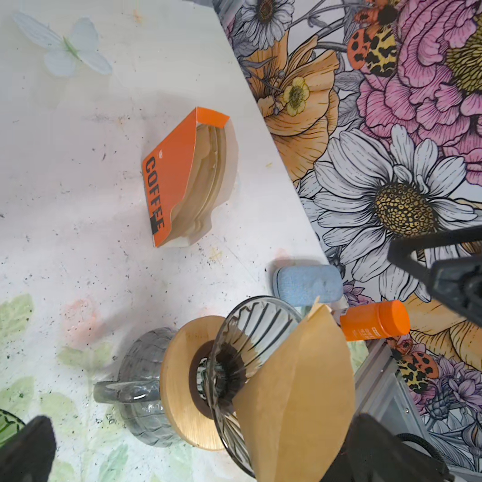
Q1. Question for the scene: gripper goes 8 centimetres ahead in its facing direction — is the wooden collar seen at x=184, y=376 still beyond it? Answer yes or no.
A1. Yes

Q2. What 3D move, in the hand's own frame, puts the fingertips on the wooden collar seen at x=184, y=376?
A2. Left 1.3 centimetres / down 9.7 centimetres / forward 11.6 centimetres

